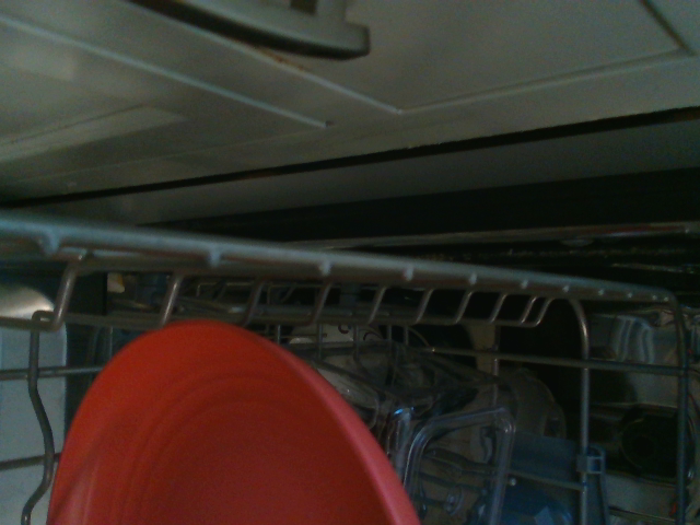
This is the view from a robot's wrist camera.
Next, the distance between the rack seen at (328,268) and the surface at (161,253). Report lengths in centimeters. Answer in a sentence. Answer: The rack seen at (328,268) and the surface at (161,253) sit about 4.6 cm from each other.
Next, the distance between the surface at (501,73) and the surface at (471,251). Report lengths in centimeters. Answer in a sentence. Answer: The surface at (501,73) and the surface at (471,251) sit about 19.0 cm from each other.
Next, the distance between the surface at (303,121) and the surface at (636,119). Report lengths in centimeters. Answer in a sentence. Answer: The surface at (303,121) and the surface at (636,119) sit about 16.3 cm from each other.
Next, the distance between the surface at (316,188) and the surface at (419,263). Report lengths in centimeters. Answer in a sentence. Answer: The surface at (316,188) and the surface at (419,263) sit about 29.5 cm from each other.
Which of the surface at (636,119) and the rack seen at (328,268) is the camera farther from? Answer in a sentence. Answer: Between the surface at (636,119) and the rack seen at (328,268), the more distant from the lens is the surface at (636,119).
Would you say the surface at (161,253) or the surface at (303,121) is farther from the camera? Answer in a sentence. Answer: Between the surface at (161,253) and the surface at (303,121), the one lying at greater depth is the surface at (303,121).
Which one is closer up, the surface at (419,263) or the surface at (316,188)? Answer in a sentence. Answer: In the comparison between the surface at (419,263) and the surface at (316,188), the closer to the camera is the surface at (419,263).
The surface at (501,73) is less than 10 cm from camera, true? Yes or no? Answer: No
